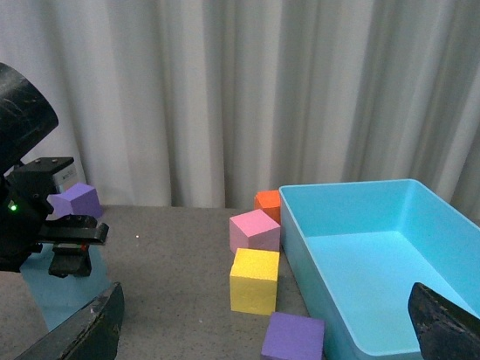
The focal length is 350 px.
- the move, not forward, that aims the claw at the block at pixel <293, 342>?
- 5.4cm right, 21.5cm down
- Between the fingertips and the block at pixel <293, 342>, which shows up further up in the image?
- the fingertips
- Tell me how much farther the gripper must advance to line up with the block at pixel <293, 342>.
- approximately 16.0cm
